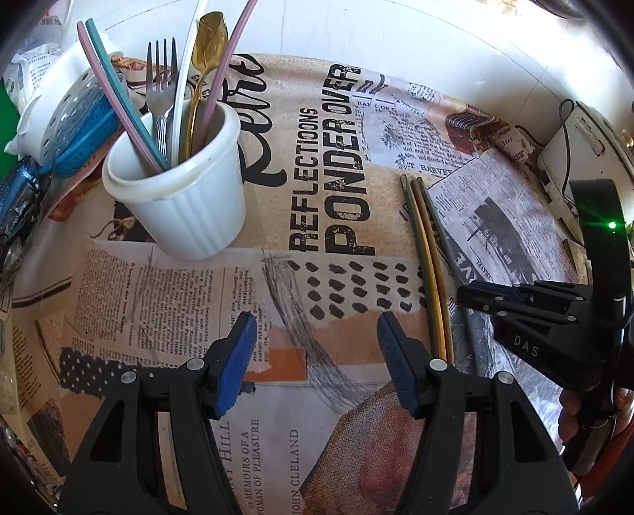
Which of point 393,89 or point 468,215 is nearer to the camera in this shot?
point 468,215

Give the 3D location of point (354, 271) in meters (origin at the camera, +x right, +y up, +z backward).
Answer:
(0.029, -0.013, -0.185)

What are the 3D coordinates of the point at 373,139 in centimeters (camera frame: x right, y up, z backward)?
(6.7, 13.9, -26.3)

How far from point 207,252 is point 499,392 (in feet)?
0.614

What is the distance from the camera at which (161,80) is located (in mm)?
107

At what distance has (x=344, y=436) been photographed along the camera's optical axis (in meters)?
0.131

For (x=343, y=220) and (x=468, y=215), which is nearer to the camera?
(x=343, y=220)

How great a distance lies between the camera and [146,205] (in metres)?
0.099

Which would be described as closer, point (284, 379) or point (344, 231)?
point (284, 379)

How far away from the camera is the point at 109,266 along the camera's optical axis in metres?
0.158

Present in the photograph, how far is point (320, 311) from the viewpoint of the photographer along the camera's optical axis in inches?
6.65

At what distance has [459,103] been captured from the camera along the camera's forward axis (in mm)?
273

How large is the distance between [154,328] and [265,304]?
3.52 inches

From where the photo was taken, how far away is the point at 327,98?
0.972ft

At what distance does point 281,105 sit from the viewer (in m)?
0.275

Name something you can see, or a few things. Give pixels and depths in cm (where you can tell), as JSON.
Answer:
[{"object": "white ribbed cup", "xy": [186, 214], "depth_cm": 12.0}, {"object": "cord", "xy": [568, 158]}, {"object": "newspaper-print cloth", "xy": [337, 158], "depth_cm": 23.9}, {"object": "gold spoon", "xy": [208, 35]}, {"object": "fork", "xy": [160, 79], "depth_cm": 10.7}]

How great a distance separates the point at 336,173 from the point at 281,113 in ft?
0.402

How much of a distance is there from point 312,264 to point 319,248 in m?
0.015
